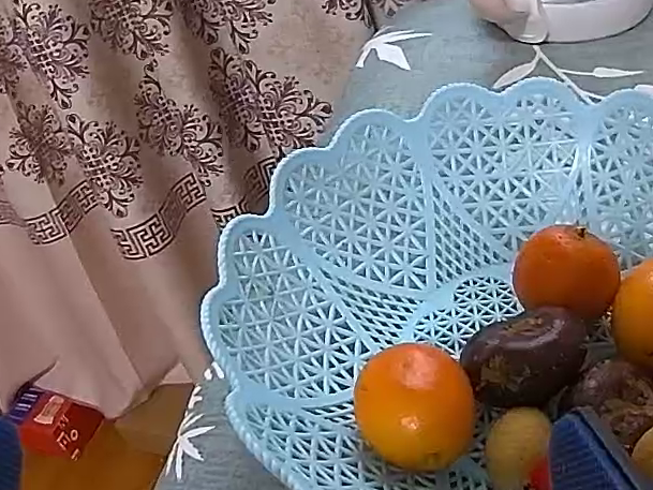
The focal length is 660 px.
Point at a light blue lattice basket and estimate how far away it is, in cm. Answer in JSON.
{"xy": [390, 233], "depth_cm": 27.1}
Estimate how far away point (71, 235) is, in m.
1.015
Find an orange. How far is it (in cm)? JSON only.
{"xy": [414, 407], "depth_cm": 18.5}
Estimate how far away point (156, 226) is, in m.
0.863
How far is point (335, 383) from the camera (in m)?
0.223
